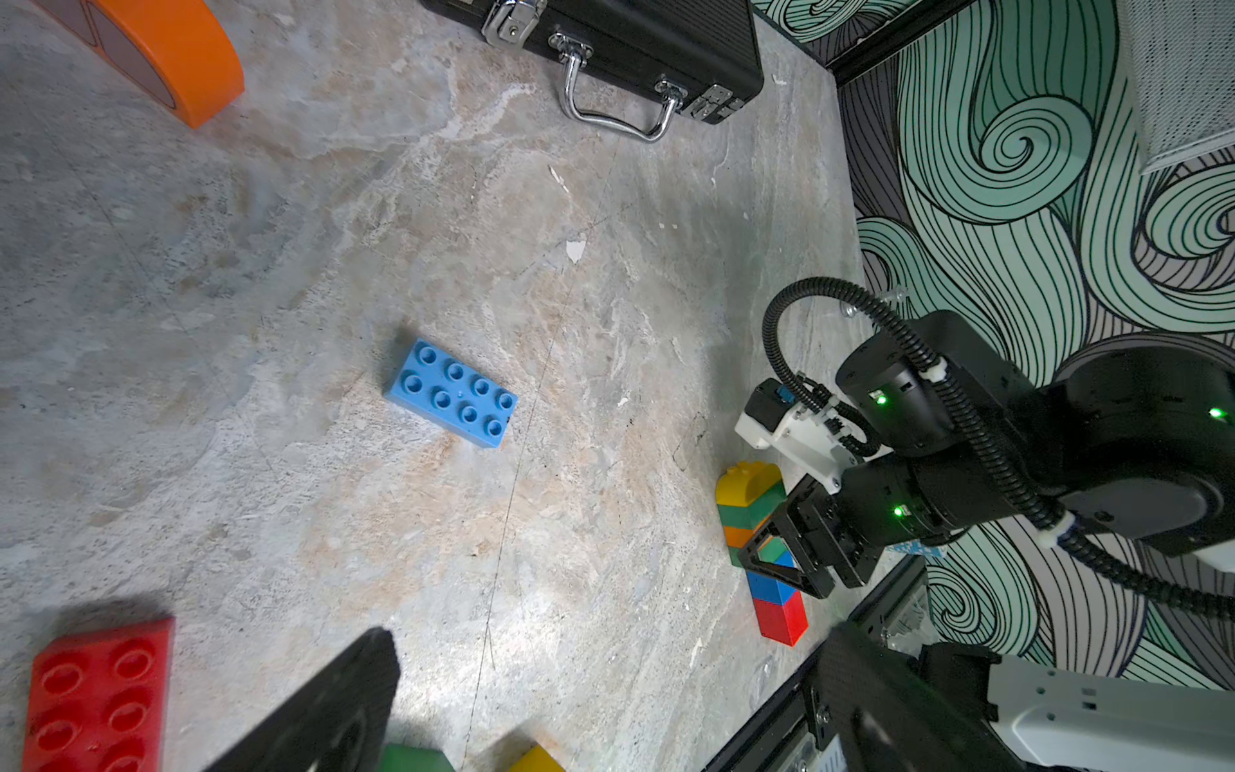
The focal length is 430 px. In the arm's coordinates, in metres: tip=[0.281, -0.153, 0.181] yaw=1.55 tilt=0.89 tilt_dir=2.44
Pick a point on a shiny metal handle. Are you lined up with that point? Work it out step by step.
Shiny metal handle: pixel (576, 52)
Where the gripper would land, going straight down: (408, 544)
Gap right in the picture ≈ 0.079 m
Gap up in the picture ≈ 0.307 m
Picture right, in the arm's axes = (cos(yaw), sin(yaw)) = (cos(1.55), sin(1.55)) = (0.021, 1.000)
Picture up, in the arm's axes = (-sin(yaw), cos(yaw)) = (-1.000, 0.021)
Move = gap right × picture right + gap up × picture up = 0.079 × (0.021, 1.000) + 0.307 × (-1.000, 0.021) = (-0.305, 0.085) m
Goal = tip + move = (0.281, -0.153) + (-0.305, 0.085) = (-0.024, -0.068) m
Length of the move = √((-0.305)² + 0.085²) = 0.317 m
Lined up (within 0.02 m)? 0.317 ≥ 0.02, so no
